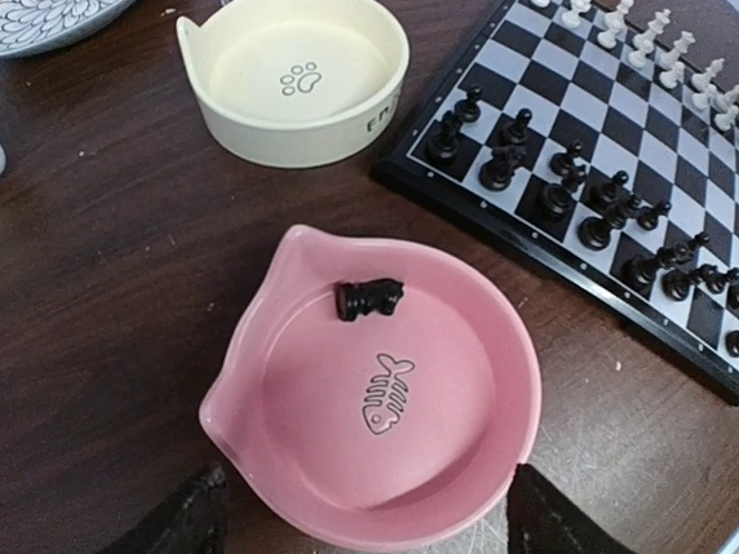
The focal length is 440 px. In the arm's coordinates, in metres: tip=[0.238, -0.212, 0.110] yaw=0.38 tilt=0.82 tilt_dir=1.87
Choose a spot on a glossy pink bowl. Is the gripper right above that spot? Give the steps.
Glossy pink bowl: at (380, 429)
Where the gripper would land: (352, 465)
Error right in the image: about 0.012 m
Error up in the image: about 0.017 m
Image right, in the arm's axes = (cos(yaw), sin(yaw)) = (cos(0.38), sin(0.38)) = (0.929, 0.371)
Image up, in the arm's axes = (-sin(yaw), cos(yaw)) = (-0.371, 0.929)
Move = error right * image right + error up * image up = 0.012 * (0.929, 0.371) + 0.017 * (-0.371, 0.929) = (0.005, 0.020) m
New position = tip + move = (0.238, -0.212) + (0.005, 0.020) = (0.243, -0.192) m
Distance to move = sqrt(0.005^2 + 0.020^2) = 0.021 m
Lined up (within 0.02 m)? 0.021 >= 0.02, so no
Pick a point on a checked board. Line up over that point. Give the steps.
Checked board: at (641, 128)
Where the gripper would land: (352, 465)
Error right in the image: about 0.198 m
Error up in the image: about 0.200 m
Image right, in the arm's axes = (cos(yaw), sin(yaw)) = (cos(0.38), sin(0.38)) = (0.929, 0.371)
Image up, in the arm's axes = (-sin(yaw), cos(yaw)) = (-0.371, 0.929)
Move = error right * image right + error up * image up = 0.198 * (0.929, 0.371) + 0.200 * (-0.371, 0.929) = (0.110, 0.259) m
New position = tip + move = (0.238, -0.212) + (0.110, 0.259) = (0.348, 0.047) m
Distance to move = sqrt(0.110^2 + 0.259^2) = 0.281 m
Lined up already (within 0.02 m)? 0.281 >= 0.02, so no
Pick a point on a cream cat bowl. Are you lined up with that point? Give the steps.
Cream cat bowl: at (296, 70)
Where the gripper would land: (352, 465)
Error right in the image: about -0.039 m
Error up in the image: about 0.221 m
Image right, in the arm's axes = (cos(yaw), sin(yaw)) = (cos(0.38), sin(0.38)) = (0.929, 0.371)
Image up, in the arm's axes = (-sin(yaw), cos(yaw)) = (-0.371, 0.929)
Move = error right * image right + error up * image up = -0.039 * (0.929, 0.371) + 0.221 * (-0.371, 0.929) = (-0.118, 0.191) m
New position = tip + move = (0.238, -0.212) + (-0.118, 0.191) = (0.120, -0.021) m
Distance to move = sqrt((-0.118)^2 + 0.191^2) = 0.225 m
Lined up (within 0.02 m)? 0.225 >= 0.02, so no
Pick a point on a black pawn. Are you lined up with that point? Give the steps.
Black pawn: at (472, 112)
Where the gripper would land: (352, 465)
Error right in the image: about 0.064 m
Error up in the image: about 0.182 m
Image right, in the arm's axes = (cos(yaw), sin(yaw)) = (cos(0.38), sin(0.38)) = (0.929, 0.371)
Image up, in the arm's axes = (-sin(yaw), cos(yaw)) = (-0.371, 0.929)
Move = error right * image right + error up * image up = 0.064 * (0.929, 0.371) + 0.182 * (-0.371, 0.929) = (-0.008, 0.193) m
New position = tip + move = (0.238, -0.212) + (-0.008, 0.193) = (0.230, -0.019) m
Distance to move = sqrt((-0.008)^2 + 0.193^2) = 0.193 m
Lined up (within 0.02 m)? 0.193 >= 0.02, so no
